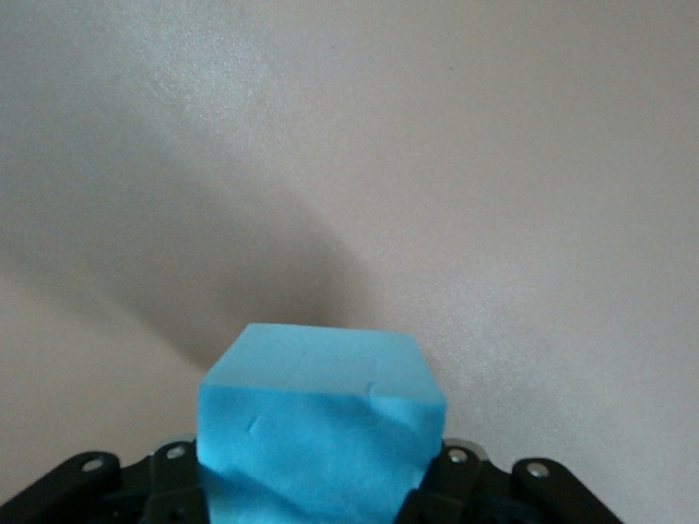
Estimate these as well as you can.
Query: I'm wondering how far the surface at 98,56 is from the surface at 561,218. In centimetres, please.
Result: About 22.5 centimetres.
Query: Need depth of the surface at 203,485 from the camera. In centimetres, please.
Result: I'd estimate 10.5 centimetres.
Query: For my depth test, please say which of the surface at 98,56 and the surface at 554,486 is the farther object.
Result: The surface at 98,56 lies farther out.
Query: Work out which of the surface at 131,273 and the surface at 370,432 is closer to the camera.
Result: The closer one is the surface at 370,432.
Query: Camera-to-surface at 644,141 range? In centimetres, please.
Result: The surface at 644,141 sits about 20.4 centimetres away.
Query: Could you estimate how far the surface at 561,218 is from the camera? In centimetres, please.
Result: That's 20.7 centimetres.
